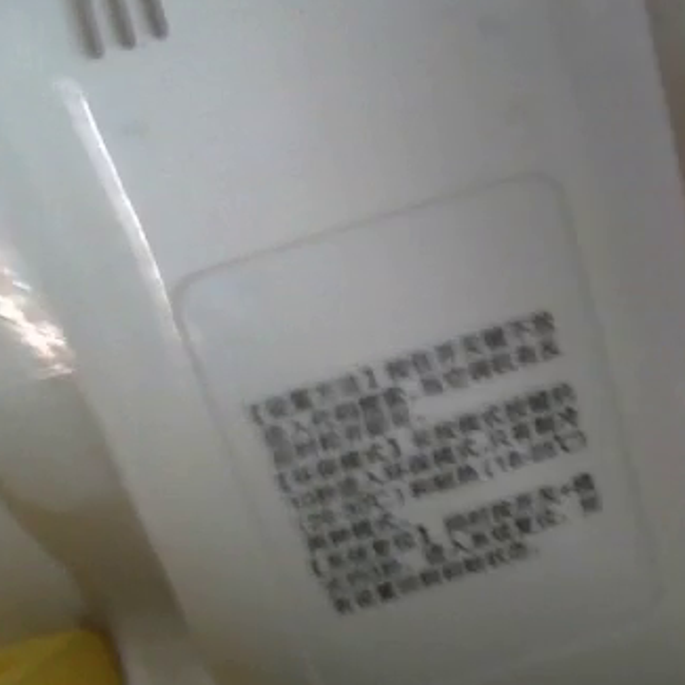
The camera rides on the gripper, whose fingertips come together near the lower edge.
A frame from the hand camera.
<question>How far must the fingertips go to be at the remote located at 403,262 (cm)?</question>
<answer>5.1 cm</answer>
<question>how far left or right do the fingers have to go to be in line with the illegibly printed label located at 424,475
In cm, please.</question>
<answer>0.2 cm left</answer>
